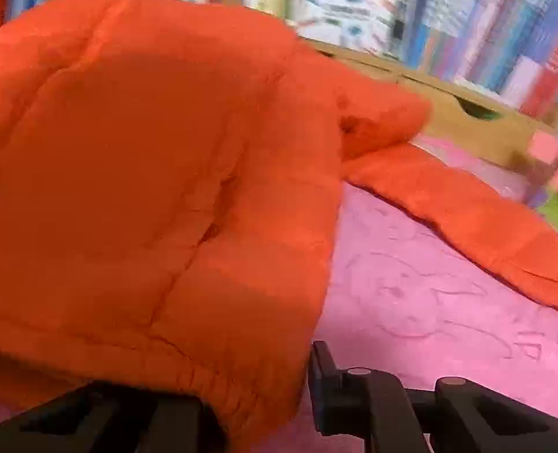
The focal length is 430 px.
How far from the surface at (x=336, y=259) is the surface at (x=355, y=36), in millimeters? Just the number. -> 374
How far from the surface at (x=399, y=422) is the surface at (x=393, y=175), in millimeters? Just the number. -> 285
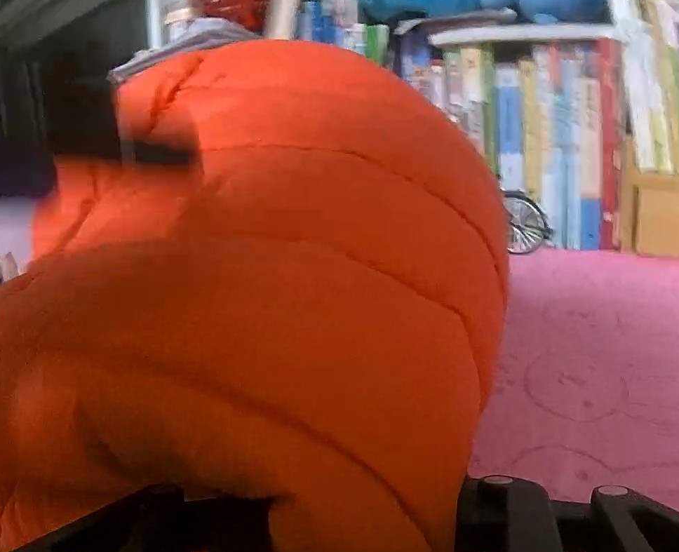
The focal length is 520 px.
How far from the surface at (x=425, y=27) is the surface at (x=649, y=236), in millimeters? Just the number. -> 321
How far from the surface at (x=1, y=238) is the surface at (x=606, y=199), in millimeters? Just the number. -> 739
